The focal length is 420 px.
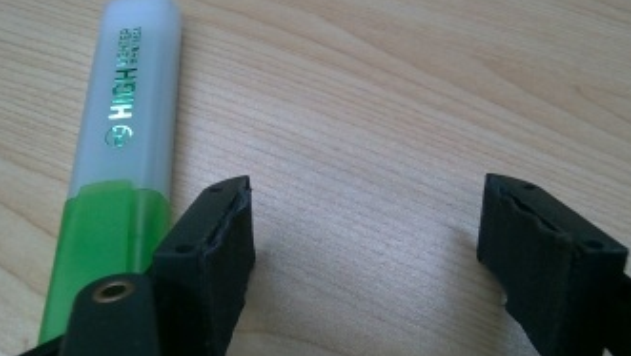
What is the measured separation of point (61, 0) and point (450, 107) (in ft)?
0.508

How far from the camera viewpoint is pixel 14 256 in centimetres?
11.1

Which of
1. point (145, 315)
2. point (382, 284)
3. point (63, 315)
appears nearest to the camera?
point (145, 315)

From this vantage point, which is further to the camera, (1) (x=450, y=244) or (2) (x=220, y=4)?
(2) (x=220, y=4)

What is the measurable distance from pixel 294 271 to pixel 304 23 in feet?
0.309

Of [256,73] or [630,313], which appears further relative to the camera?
[256,73]

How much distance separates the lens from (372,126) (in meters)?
0.129

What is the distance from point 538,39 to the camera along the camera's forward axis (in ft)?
0.478

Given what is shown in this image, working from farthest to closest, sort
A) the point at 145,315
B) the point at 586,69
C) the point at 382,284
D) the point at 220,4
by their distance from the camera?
the point at 220,4
the point at 586,69
the point at 382,284
the point at 145,315

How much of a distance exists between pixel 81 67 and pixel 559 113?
0.528ft

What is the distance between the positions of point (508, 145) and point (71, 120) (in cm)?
13.7

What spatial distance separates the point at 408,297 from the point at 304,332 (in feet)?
0.088

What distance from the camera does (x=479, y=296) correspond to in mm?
101

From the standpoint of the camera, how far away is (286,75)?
141mm

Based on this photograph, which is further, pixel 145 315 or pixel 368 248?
pixel 368 248

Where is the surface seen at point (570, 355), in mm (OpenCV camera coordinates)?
(42, 29, 66)

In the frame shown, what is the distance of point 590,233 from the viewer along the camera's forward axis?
63 millimetres

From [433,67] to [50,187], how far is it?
0.411 ft

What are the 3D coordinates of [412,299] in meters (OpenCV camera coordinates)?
(0.024, 0.030, 0.101)

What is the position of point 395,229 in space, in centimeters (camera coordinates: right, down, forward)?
(2.2, 1.4, 11.1)

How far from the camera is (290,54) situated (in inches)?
5.75

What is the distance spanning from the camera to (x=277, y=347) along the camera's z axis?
97 mm

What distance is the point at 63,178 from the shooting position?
12.3 centimetres
